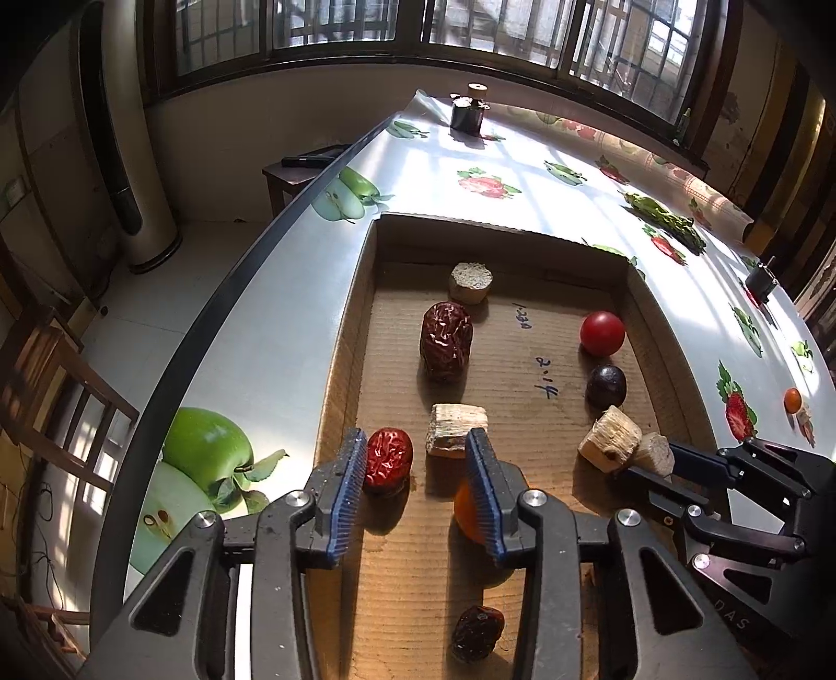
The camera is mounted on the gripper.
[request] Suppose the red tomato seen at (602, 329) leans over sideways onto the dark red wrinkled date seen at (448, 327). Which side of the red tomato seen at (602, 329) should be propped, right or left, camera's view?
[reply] left
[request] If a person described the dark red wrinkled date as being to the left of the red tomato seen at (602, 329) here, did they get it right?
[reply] yes
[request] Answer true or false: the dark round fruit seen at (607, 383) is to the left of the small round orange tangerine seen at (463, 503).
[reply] false
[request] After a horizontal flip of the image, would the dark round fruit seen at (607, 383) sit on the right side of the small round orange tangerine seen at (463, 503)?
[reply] no
